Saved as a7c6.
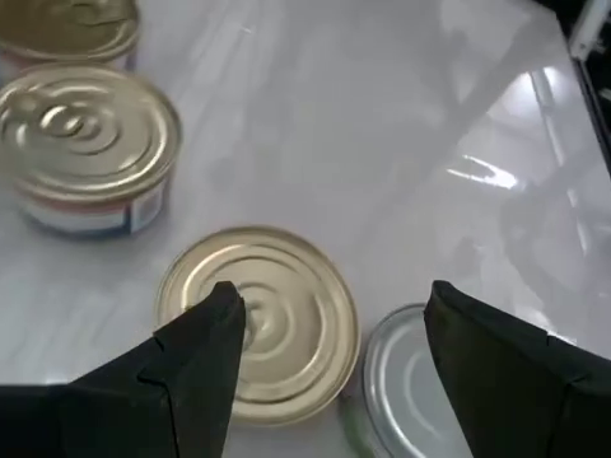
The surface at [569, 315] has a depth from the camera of 29.3 cm.
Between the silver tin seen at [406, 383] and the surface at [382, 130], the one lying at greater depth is the surface at [382, 130].
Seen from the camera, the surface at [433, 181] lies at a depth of 32.1 cm.
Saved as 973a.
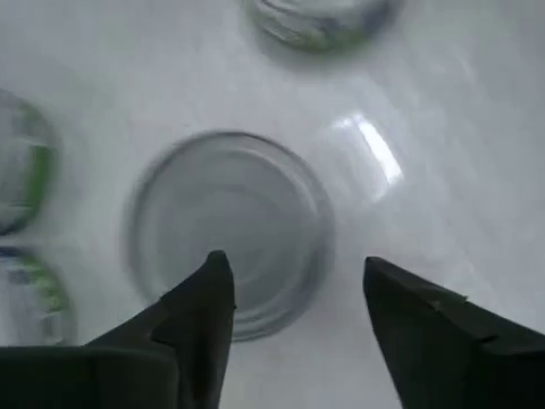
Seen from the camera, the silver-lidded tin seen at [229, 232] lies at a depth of 15.0 cm.
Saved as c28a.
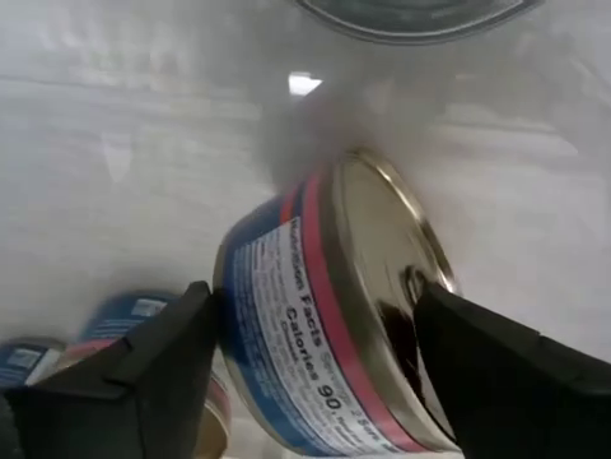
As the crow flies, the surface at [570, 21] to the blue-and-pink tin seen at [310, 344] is 11.7 cm.
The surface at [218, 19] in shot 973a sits 19.6 cm from the camera.
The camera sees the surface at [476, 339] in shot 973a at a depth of 6.0 cm.
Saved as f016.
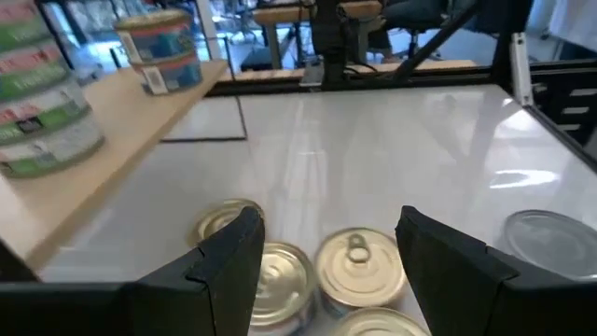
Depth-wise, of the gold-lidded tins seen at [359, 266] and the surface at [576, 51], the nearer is the gold-lidded tins seen at [359, 266].
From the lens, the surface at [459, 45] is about 296.1 cm away.
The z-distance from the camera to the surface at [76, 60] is 381.3 cm.
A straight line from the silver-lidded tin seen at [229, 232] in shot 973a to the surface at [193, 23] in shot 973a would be 12.2 cm long.
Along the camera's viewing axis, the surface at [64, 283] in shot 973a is 19.4 cm out.
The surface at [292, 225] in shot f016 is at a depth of 38.4 cm.
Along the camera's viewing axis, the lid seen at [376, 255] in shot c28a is 10.2 cm out.
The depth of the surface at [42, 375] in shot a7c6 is 17.1 cm.
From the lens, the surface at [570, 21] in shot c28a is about 12.3 cm away.
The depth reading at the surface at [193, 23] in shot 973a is 19.9 cm.
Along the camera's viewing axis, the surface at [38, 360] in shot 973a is 3.4 cm out.
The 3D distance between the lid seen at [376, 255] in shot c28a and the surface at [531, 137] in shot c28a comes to 8.0 cm.
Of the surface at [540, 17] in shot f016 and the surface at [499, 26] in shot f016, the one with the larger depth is the surface at [540, 17] in shot f016.
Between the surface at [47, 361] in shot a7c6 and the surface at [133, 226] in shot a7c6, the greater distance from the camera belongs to the surface at [133, 226] in shot a7c6.
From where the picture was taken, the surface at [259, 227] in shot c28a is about 10.5 cm away.
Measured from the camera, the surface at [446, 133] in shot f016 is 52.2 cm away.
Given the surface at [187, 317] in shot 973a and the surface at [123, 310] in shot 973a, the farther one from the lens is the surface at [123, 310] in shot 973a.
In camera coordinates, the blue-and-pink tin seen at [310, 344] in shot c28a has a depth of 8.8 cm.
